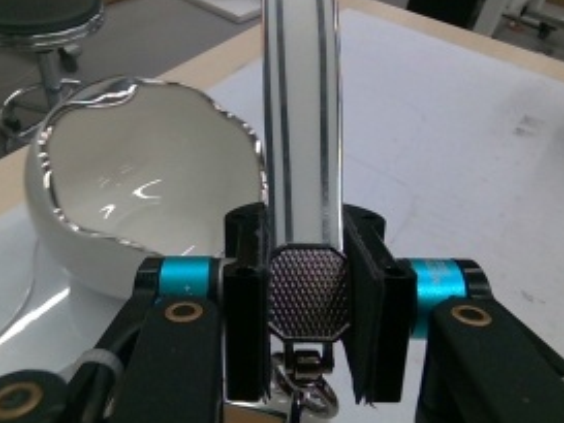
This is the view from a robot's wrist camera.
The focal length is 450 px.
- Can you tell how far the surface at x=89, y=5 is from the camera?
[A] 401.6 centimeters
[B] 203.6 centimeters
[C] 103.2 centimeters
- C
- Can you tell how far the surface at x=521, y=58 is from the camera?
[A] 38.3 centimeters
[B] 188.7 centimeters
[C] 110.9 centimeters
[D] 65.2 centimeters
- D
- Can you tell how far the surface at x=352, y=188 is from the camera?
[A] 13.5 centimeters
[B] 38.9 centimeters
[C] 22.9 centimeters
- B
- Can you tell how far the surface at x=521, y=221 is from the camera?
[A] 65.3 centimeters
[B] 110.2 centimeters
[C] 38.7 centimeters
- C
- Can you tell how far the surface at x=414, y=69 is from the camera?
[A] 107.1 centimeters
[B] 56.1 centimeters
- B
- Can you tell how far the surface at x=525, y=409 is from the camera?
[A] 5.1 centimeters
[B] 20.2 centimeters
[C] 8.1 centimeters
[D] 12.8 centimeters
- A
